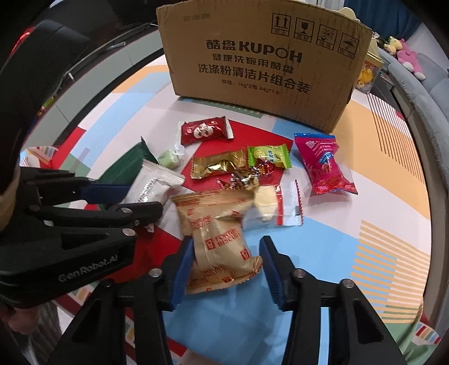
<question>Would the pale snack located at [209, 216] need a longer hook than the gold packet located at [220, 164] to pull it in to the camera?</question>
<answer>no</answer>
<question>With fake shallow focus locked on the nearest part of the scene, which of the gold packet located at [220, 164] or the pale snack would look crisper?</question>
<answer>the pale snack</answer>
